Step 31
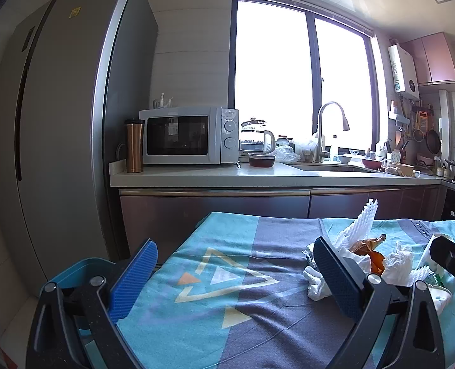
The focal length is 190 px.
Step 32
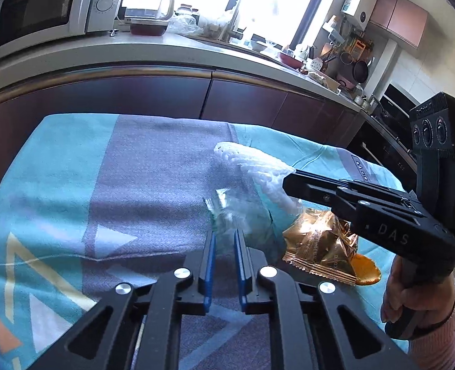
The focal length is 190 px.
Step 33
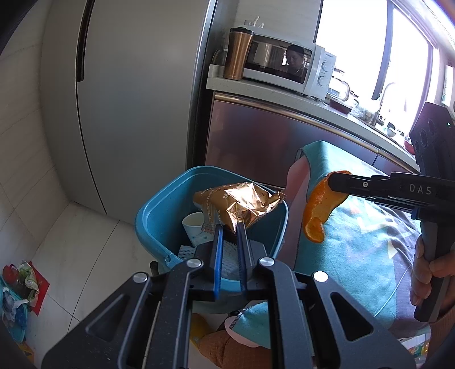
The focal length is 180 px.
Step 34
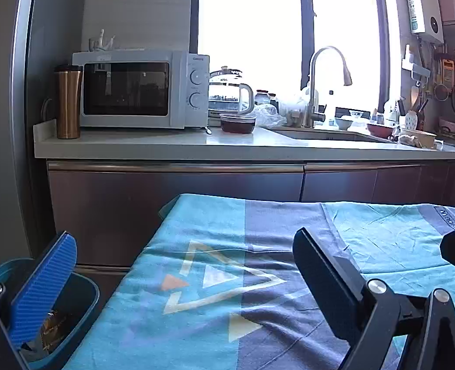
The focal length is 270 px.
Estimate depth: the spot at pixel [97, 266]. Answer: about 70 centimeters
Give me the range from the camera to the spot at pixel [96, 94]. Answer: about 73 centimeters
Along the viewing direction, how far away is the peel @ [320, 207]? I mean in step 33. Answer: about 14 centimeters
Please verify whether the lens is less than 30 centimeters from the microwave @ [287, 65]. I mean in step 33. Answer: no
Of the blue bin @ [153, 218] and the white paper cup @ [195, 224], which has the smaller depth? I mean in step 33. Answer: the blue bin
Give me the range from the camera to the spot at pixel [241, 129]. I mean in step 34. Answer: about 93 centimeters
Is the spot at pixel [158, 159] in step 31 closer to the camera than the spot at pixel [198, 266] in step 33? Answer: no
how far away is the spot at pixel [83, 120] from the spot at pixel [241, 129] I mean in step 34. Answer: about 54 centimeters
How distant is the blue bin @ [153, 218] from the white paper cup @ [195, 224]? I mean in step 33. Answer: about 11 centimeters
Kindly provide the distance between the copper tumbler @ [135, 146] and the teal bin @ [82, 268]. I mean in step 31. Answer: about 47 centimeters
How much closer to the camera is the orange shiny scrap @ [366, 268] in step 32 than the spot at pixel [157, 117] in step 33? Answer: 33 centimeters
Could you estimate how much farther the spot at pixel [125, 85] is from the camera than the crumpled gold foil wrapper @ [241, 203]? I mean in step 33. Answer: about 28 centimeters
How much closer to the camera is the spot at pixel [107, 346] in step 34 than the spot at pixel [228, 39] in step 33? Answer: 31 centimeters
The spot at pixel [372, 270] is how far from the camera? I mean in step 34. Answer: about 34 centimeters
